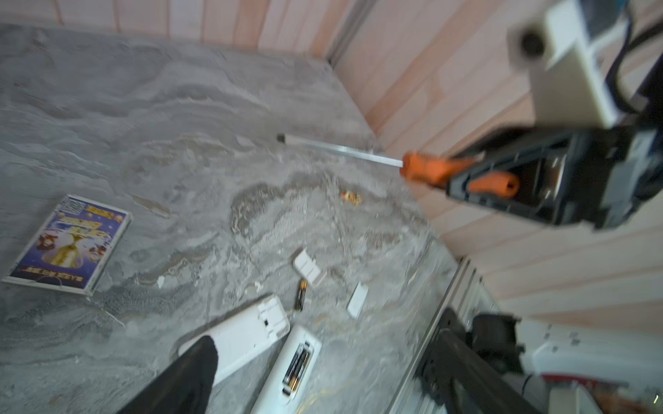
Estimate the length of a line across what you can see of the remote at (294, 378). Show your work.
Real span ≈ 5.1 cm
Endpoints: (272, 368), (307, 384)
Span in pixels = √((307 - 272)² + (384 - 368)²) = 38 px
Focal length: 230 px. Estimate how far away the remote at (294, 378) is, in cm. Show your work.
Depth = focal length × real span / span in pixels = 230 × 5.1 / 38 = 30.9 cm
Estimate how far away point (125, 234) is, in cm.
27.7
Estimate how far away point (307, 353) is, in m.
0.320
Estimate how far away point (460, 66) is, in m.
0.580
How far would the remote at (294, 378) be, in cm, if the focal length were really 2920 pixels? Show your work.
Depth = focal length × real span / span in pixels = 2920 × 5.1 / 38 = 391.9 cm
